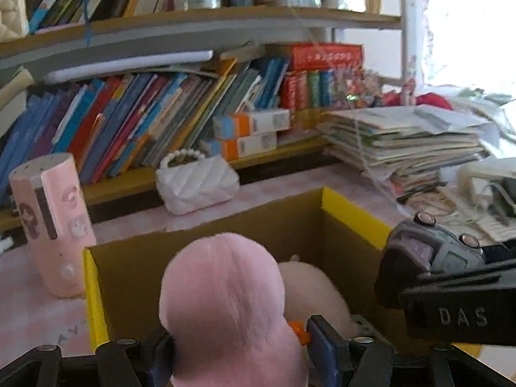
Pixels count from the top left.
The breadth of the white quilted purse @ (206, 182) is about 5 inches.
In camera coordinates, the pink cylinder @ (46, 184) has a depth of 14 inches.
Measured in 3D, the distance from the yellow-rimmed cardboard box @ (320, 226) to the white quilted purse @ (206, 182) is 11 inches.
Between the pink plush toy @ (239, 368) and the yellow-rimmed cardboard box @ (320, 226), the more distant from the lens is the yellow-rimmed cardboard box.
